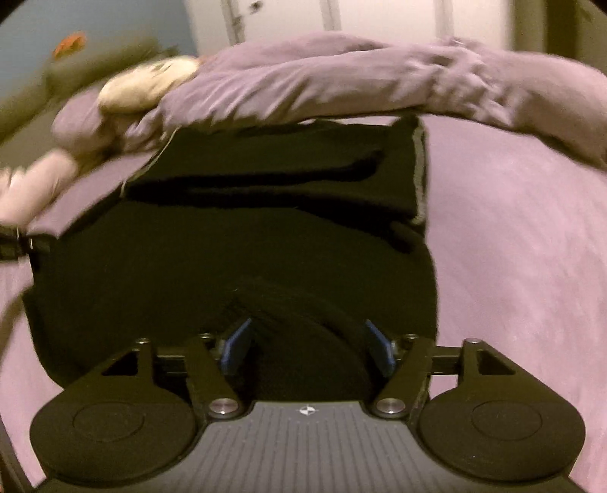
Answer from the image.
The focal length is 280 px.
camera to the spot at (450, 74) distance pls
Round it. 43 cm.
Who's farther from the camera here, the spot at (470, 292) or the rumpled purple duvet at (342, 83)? The rumpled purple duvet at (342, 83).
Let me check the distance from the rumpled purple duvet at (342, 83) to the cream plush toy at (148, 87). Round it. 49 cm.
